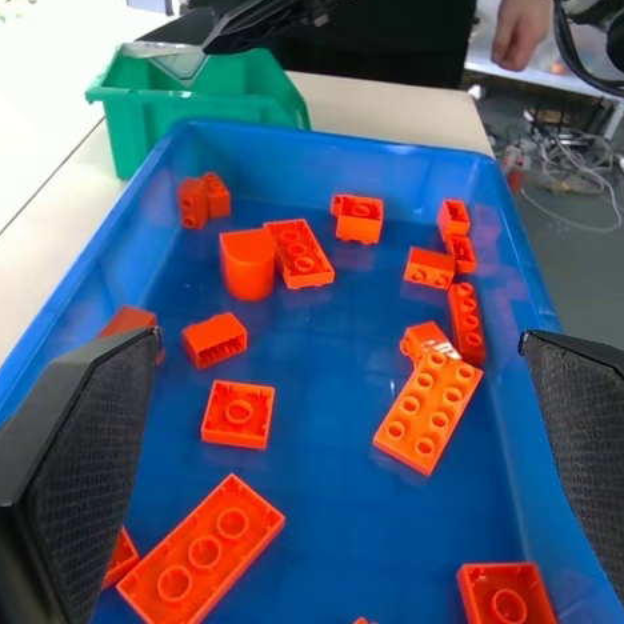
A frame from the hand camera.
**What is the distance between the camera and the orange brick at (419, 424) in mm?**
248mm

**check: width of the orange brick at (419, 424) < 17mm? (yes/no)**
No

